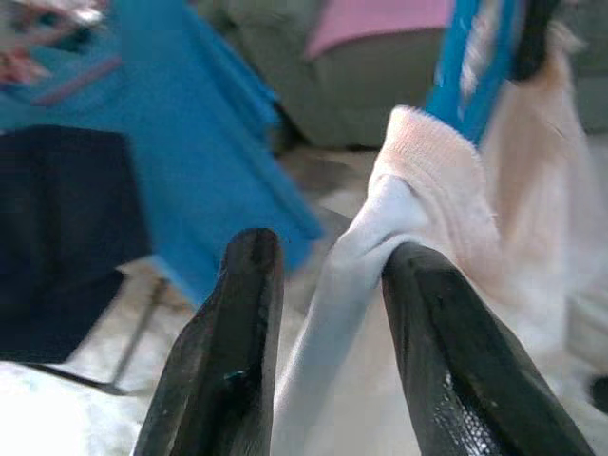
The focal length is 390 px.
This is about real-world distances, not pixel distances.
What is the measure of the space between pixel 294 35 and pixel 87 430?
1.104m

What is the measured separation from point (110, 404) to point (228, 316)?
113.9cm

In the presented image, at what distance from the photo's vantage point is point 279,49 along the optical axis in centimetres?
95.6

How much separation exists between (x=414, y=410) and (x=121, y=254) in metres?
0.593

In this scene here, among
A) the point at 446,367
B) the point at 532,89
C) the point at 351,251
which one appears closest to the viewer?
the point at 446,367

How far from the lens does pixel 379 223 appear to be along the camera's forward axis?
0.308 feet

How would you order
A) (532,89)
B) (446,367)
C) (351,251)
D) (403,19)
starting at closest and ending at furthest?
(446,367) < (351,251) < (532,89) < (403,19)

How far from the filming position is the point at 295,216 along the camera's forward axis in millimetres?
873

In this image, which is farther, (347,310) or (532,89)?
(532,89)

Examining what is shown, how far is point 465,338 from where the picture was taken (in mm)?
61

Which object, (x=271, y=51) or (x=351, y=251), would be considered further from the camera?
(x=271, y=51)

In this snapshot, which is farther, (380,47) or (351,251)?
(380,47)

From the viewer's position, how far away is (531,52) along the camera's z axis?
0.208 metres

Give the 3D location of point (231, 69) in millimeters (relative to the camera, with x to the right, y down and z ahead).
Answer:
(-136, -281, 680)

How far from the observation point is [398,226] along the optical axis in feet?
0.319

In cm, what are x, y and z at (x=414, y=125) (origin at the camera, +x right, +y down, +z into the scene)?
(2.9, -2.8, 10.3)

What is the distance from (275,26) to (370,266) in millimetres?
948

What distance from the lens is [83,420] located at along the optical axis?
994 millimetres

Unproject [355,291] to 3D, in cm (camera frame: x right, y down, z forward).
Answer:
(1.1, 1.5, 9.2)

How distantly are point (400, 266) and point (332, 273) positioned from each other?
16 mm

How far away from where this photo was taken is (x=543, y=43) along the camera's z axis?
8.17 inches

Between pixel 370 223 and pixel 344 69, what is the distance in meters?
0.913

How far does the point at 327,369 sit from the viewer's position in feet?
0.333
